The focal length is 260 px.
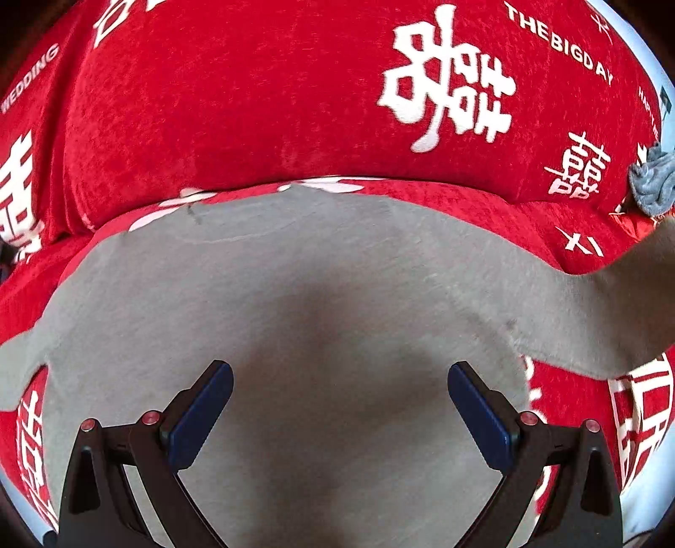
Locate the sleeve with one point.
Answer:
(612, 308)

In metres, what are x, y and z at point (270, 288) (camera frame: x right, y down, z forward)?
(-0.053, 0.000, 0.191)

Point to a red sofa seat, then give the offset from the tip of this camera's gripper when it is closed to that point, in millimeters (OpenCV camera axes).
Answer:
(485, 211), offset (192, -135, 164)

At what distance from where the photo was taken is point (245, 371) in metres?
0.15

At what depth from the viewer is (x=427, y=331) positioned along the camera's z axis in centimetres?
16.7

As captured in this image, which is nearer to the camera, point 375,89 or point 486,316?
point 486,316

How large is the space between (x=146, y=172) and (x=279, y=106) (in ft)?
0.64

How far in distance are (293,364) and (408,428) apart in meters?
0.08

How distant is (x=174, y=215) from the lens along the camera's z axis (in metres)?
0.26

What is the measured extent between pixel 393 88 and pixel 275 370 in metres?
0.28

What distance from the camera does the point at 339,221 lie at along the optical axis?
240mm

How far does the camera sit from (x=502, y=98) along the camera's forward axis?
219 mm

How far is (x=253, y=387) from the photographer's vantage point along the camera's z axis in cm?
14.3

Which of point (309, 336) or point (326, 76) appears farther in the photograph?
point (326, 76)

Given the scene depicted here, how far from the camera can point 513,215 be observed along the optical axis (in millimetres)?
309

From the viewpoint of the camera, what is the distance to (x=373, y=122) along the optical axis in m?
0.24

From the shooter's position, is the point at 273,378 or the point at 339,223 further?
the point at 339,223

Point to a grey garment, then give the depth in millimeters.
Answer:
[295,295], 187 millimeters

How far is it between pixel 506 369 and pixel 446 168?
26.7 cm

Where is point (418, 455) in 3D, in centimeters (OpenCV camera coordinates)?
(4.4, 9.5, 12.0)
